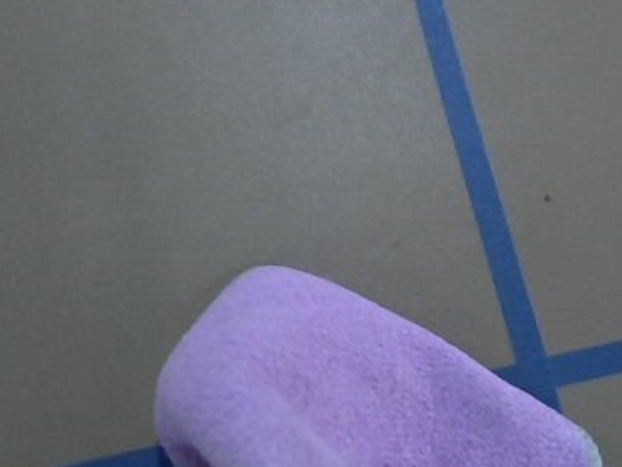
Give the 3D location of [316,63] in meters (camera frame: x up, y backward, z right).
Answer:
(0.060, -0.279, 0.002)

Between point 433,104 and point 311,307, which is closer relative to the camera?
point 311,307

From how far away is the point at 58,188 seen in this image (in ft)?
0.87

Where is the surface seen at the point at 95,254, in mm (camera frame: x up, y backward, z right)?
(-7, -258, -71)

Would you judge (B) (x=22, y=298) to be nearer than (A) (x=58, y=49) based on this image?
Yes

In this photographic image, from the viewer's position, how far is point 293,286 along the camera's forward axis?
231 mm

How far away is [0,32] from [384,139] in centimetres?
14.2

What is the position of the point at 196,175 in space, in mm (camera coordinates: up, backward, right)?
(20, -267, -39)

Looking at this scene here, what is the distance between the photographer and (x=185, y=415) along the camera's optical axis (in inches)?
7.53

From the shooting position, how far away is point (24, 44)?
0.28 metres

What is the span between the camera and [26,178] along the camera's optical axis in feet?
0.87

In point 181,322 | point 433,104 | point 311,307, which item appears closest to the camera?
point 311,307

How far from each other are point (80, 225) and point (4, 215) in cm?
2.6

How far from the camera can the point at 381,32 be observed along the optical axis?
28.3 centimetres

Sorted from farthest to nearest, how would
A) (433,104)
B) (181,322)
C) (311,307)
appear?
1. (433,104)
2. (181,322)
3. (311,307)

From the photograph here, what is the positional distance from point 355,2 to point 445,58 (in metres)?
0.04

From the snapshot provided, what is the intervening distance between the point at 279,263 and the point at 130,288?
0.161 ft

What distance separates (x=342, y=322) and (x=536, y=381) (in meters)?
0.07

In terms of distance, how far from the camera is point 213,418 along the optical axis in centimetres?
18.5

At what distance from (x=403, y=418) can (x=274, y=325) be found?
45mm

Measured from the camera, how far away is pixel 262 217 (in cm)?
26.2

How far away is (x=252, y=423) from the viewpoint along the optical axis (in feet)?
0.60

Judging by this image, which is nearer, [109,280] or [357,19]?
[109,280]
